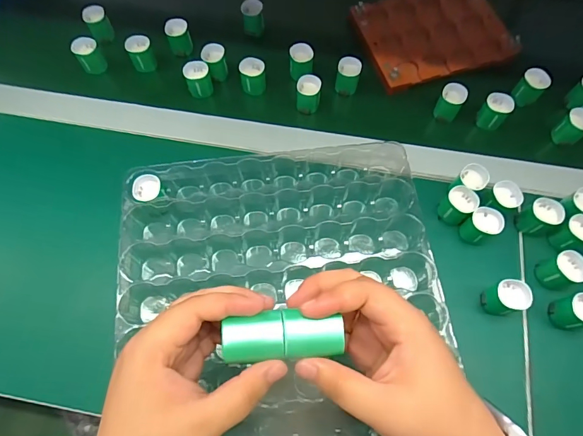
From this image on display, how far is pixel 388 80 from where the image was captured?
0.496 metres

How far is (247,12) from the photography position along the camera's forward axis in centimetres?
52.4

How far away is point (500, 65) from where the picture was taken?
1.631ft

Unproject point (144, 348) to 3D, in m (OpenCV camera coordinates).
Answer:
(-0.080, 0.072, 0.212)

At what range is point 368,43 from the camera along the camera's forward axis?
20.44 inches

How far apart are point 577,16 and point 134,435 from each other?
133.9 centimetres

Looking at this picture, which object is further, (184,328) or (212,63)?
(212,63)

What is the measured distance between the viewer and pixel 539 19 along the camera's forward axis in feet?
3.492

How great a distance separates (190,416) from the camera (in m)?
0.208

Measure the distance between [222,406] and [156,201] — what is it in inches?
9.27

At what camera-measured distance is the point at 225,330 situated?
22.6 centimetres

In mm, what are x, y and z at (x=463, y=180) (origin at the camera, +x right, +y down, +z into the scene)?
(183, -40, 413)

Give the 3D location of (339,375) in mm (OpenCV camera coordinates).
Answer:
(28, 91, 225)

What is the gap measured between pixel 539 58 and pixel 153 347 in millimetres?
1280

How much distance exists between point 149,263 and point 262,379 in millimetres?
229

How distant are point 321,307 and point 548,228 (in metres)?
0.292

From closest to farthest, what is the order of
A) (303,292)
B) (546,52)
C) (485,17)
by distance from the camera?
(303,292) → (485,17) → (546,52)

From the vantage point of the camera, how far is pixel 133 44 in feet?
1.610

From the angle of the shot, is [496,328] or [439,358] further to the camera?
[496,328]

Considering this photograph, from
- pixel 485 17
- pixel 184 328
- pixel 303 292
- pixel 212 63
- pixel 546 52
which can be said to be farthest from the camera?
pixel 546 52

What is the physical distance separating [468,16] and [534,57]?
0.732m

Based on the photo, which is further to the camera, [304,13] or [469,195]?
[304,13]

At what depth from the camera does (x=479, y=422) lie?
0.221 metres
